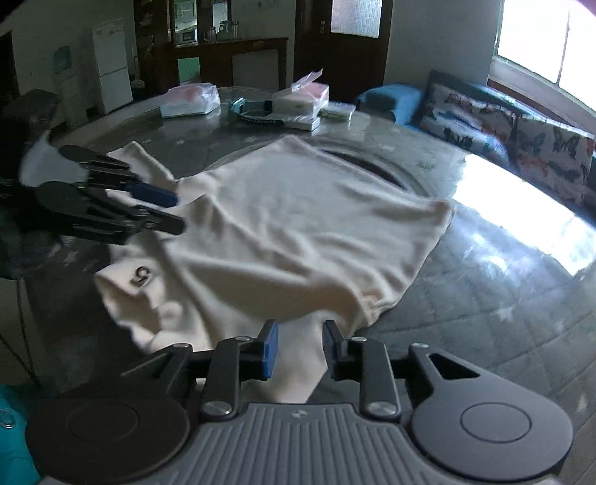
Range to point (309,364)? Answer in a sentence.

The distance between the camera and point (309,364) comes out to 16.7 cm.

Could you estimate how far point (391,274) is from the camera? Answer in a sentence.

Point (391,274) sits 24.5 cm from the camera.

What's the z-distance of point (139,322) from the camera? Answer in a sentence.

Along the camera's viewing axis, point (139,322) is 19.3 cm out.

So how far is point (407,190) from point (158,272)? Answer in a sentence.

In the real scene, point (407,190) and point (158,272) are separated by 32.4 cm, point to point.

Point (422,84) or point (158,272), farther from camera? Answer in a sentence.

Depth comparison of point (422,84) and point (158,272): the farther is point (422,84).

